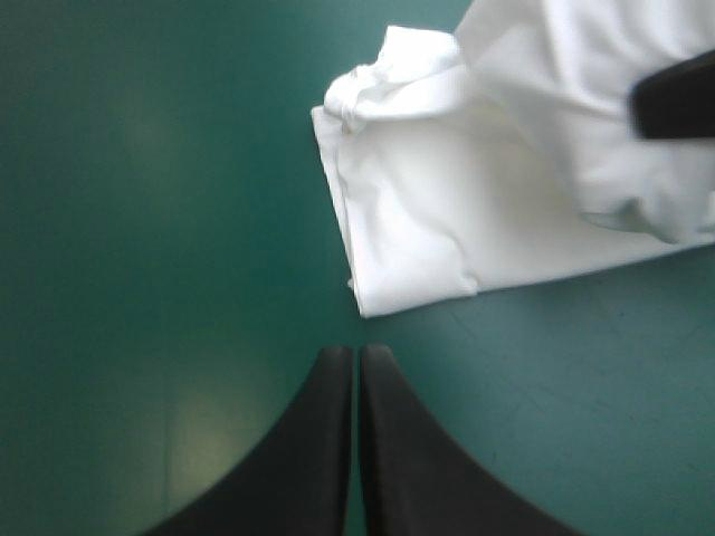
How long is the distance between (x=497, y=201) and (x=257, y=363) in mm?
192

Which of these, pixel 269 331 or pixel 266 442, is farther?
pixel 269 331

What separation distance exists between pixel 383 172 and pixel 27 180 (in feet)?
0.882

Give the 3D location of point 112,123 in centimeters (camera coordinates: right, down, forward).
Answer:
(-18.1, -8.8, 41.8)

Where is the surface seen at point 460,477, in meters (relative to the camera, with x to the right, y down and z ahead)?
(0.014, 0.030, 0.071)

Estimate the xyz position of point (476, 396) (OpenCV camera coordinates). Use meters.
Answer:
(0.077, 0.098, 0.346)

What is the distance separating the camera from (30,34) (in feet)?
1.458

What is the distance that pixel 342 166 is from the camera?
0.379 m

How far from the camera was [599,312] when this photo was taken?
345 mm

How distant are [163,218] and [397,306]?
178 mm

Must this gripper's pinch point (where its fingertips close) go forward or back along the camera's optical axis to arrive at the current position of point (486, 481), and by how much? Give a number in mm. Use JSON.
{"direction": "back", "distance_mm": 50}

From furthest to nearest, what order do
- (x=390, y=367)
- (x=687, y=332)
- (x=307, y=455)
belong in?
1. (x=687, y=332)
2. (x=390, y=367)
3. (x=307, y=455)

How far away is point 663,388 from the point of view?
1.091ft

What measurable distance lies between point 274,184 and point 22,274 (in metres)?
0.195

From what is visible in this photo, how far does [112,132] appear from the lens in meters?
0.416

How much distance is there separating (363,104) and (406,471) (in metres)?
0.335

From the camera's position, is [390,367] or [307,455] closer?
[307,455]

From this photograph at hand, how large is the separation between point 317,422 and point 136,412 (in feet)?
1.085

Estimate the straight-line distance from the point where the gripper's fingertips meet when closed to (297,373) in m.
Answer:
0.252

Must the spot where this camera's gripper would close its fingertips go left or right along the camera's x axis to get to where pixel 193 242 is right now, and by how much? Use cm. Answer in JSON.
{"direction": "left", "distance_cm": 11.4}

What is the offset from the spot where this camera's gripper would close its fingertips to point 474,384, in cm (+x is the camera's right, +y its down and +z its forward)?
(7.4, 5.9, 22.7)

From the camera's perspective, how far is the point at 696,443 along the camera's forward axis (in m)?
0.325

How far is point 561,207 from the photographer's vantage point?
35.8 centimetres

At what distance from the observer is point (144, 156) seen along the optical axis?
408 mm

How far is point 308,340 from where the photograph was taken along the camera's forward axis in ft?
1.199

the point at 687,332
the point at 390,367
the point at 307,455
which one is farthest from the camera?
the point at 687,332
